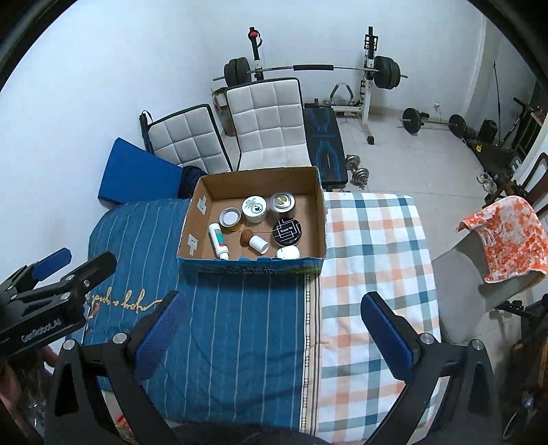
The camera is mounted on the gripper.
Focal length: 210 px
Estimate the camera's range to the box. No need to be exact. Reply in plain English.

Along the camera's viewing axis, the box is 57cm out.

